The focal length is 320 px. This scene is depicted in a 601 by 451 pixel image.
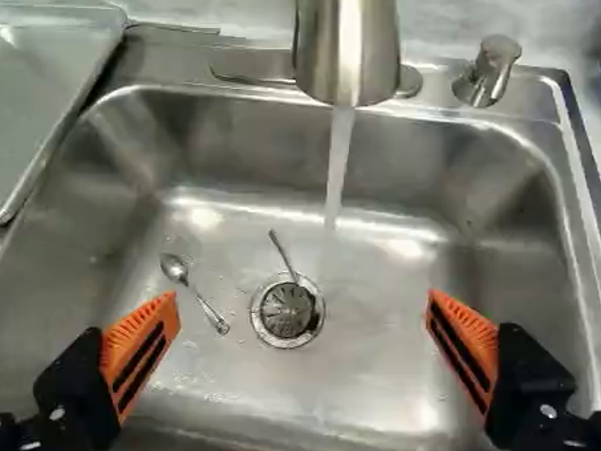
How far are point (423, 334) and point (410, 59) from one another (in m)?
0.370

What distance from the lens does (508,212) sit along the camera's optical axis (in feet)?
1.232

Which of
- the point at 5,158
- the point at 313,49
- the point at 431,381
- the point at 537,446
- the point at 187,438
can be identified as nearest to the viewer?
the point at 537,446

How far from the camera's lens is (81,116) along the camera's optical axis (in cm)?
35.4

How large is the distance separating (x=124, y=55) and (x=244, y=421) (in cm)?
50.1

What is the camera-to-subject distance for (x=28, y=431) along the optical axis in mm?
101

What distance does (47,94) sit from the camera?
0.372 m

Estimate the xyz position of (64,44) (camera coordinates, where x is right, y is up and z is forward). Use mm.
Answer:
(-309, 237, 405)

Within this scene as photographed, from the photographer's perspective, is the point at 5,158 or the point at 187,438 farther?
the point at 187,438

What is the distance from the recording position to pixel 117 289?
1.501 feet

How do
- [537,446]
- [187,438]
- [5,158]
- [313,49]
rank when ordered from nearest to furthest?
[537,446] < [313,49] < [5,158] < [187,438]

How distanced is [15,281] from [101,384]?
0.287 meters

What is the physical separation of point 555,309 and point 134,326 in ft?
1.136

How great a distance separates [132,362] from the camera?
134 millimetres

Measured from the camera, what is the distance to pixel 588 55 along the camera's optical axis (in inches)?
15.10

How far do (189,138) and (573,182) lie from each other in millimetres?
453

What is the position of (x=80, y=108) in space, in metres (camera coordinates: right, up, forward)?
(-0.250, 0.133, 0.354)

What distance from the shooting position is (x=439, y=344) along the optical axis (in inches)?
6.60

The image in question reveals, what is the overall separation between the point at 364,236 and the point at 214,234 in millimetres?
243

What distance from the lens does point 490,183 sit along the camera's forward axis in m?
0.384

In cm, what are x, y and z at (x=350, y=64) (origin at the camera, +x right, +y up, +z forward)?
(2.3, 7.3, 14.2)

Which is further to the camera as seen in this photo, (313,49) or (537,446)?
(313,49)

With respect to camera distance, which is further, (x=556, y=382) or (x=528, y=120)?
(x=528, y=120)
